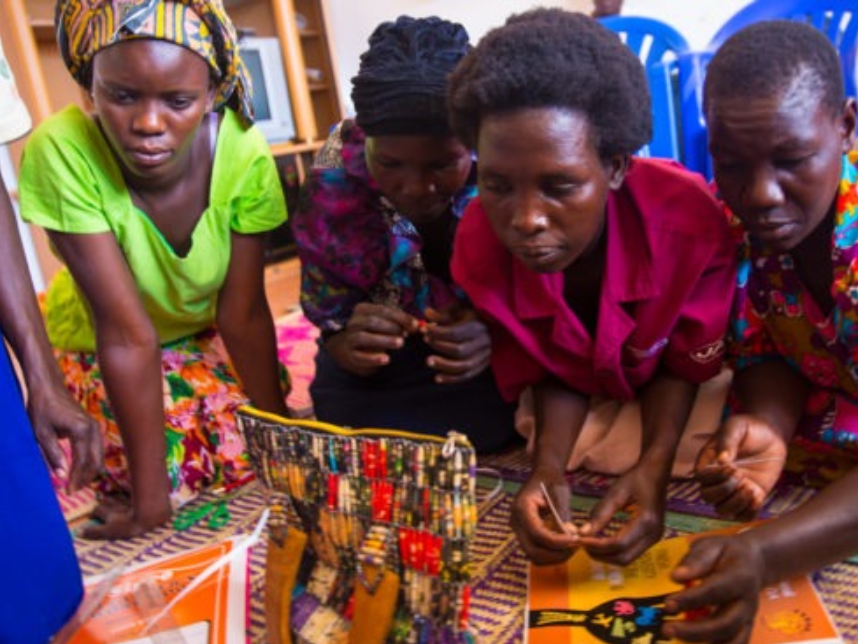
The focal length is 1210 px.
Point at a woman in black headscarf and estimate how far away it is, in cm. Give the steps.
Position in the image: (397, 251)
Edges: (386, 23), (404, 427)
Apparent size = sqrt((404 - 386)^2 + (427 - 23)^2) = 404 px
Actual size ≈ 63.8 cm
Distance = focal length * actual size / apparent size = 1210 * 63.8 / 404 = 191.1 cm
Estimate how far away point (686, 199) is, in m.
1.68
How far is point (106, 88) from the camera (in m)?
1.78
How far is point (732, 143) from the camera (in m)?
1.52
